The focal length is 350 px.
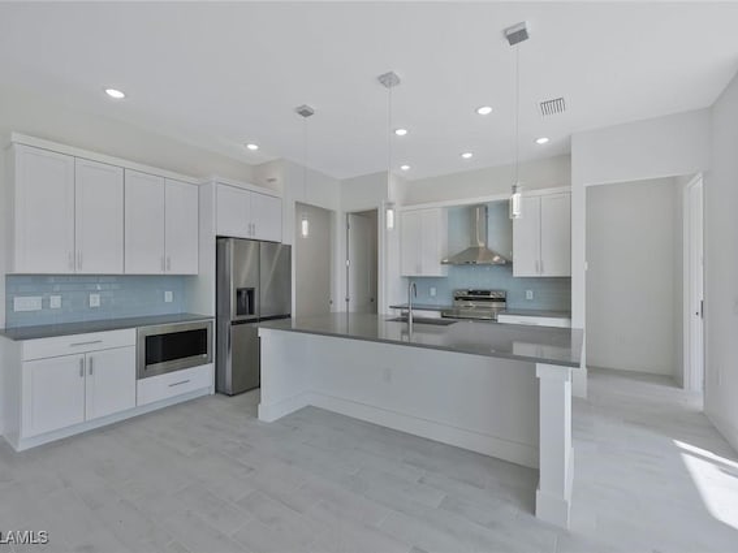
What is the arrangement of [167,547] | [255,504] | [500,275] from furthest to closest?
1. [500,275]
2. [255,504]
3. [167,547]

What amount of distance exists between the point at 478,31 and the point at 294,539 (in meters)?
2.97

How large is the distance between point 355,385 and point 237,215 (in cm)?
236

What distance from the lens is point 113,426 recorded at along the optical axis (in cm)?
309

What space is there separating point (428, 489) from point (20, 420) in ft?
9.66

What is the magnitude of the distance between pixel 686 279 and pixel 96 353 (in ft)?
19.7

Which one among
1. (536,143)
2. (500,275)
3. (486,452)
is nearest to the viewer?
(486,452)

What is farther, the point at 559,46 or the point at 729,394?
the point at 729,394

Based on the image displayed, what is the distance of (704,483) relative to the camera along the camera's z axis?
2.17 m

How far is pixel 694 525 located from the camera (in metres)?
1.79

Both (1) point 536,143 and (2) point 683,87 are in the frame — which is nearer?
(2) point 683,87

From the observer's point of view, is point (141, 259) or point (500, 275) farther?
point (500, 275)

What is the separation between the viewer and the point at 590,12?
197 centimetres

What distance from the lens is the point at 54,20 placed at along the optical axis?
6.85 feet

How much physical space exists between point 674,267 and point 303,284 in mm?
4780

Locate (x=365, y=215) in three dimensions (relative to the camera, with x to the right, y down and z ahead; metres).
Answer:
(-0.06, -1.01, 5.88)

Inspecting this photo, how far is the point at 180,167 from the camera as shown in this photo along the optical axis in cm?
405

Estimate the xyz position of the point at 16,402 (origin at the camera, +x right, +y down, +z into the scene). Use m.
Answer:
(-2.62, 0.94, 2.69)

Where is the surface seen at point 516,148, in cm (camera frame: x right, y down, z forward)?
(173, -150, 413)

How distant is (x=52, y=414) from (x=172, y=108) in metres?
2.66

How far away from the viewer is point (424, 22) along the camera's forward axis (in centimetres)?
207

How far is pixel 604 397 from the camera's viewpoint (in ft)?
12.0

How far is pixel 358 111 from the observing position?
10.5 ft
